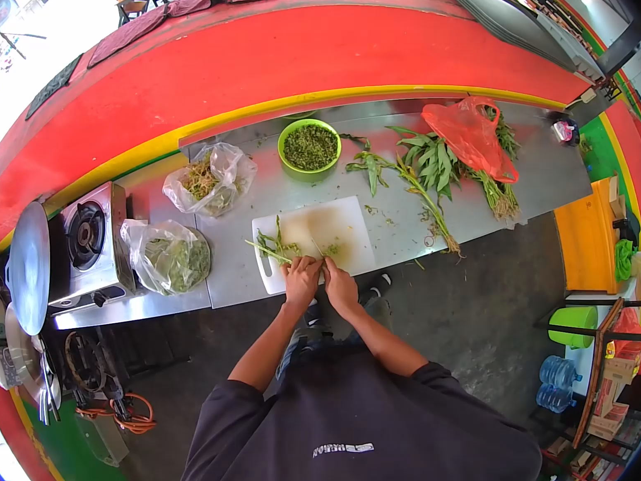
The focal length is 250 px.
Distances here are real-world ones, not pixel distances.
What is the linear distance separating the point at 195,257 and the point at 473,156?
2.766 ft

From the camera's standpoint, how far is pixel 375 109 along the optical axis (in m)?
0.776

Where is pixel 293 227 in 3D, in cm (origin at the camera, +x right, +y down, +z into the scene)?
(-7.3, -3.6, 69.3)

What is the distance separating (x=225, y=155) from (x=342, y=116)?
0.408m

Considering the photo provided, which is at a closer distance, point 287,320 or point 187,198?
point 287,320

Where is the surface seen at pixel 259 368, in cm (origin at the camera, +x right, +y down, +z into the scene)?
(-10.9, 23.3, 40.9)

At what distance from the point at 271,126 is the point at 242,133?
95 mm

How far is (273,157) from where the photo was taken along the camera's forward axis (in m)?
0.736

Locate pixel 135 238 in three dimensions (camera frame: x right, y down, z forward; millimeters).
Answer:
(-432, -3, 479)

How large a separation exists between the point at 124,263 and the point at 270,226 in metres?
0.479

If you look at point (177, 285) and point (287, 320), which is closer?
point (287, 320)

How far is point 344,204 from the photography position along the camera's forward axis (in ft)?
2.350

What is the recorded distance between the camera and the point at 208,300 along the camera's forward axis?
0.655 metres

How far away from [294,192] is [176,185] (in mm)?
340

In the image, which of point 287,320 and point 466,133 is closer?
point 287,320

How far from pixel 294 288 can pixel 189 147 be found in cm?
58.2

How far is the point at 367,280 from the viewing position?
57.72 inches

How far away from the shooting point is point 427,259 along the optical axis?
1.501 m

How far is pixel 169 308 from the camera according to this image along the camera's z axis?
64.1 cm

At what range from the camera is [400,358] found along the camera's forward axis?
1.414 ft

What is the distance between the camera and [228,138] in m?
0.738
